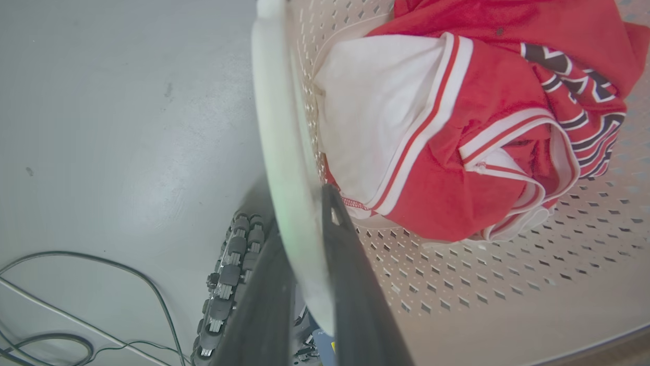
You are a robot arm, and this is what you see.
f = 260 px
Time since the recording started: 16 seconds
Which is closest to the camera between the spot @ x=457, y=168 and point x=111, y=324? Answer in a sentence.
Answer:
Looking at the spot @ x=457, y=168 and point x=111, y=324, the camera sits closer to the spot @ x=457, y=168.
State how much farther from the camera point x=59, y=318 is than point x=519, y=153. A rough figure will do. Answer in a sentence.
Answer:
Along the viewing axis, point x=59, y=318 lies beyond point x=519, y=153 by 0.14 metres.
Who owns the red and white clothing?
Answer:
The photo doesn't show who owns it, so I can't tell.
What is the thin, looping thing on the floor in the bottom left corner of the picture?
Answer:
It is a cable.
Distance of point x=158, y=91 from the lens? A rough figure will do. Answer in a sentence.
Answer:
From where the picture was taken, point x=158, y=91 is about 0.32 metres away.
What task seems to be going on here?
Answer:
Handling laundry
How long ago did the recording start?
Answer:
The recording started 16 seconds ago.
